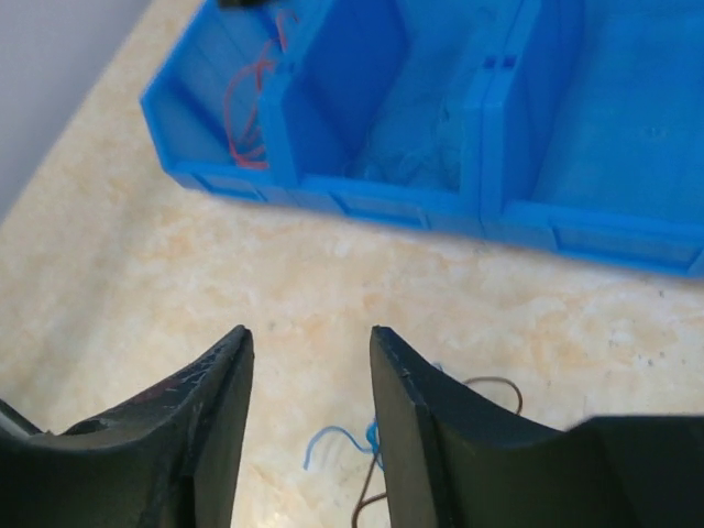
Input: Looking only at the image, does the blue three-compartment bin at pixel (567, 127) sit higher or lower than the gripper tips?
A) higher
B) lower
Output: A
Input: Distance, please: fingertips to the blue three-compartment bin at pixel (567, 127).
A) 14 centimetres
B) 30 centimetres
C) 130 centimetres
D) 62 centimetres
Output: B
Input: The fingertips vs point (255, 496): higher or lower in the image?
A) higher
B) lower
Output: A
